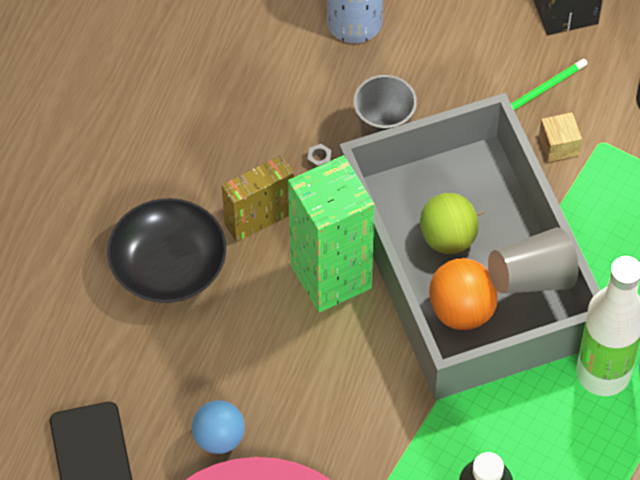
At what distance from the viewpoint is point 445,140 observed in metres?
2.698

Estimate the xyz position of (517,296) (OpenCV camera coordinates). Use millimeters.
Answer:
(220, 63, 2627)

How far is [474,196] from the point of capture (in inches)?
105.95

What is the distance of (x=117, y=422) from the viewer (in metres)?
2.548

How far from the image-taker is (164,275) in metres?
2.642

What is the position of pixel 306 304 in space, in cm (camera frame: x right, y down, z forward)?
(-1.5, 7.2, 262.7)

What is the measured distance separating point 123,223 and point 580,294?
1.692ft

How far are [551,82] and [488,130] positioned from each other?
108 millimetres

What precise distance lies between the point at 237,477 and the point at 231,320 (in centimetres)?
19.6

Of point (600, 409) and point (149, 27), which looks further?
point (149, 27)

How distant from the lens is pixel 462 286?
254.7 cm

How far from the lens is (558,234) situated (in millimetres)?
2552

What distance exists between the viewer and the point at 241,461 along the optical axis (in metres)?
2.515

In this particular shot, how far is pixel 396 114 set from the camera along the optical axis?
8.954 ft

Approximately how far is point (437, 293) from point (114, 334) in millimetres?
361

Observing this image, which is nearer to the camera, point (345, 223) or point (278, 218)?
point (345, 223)
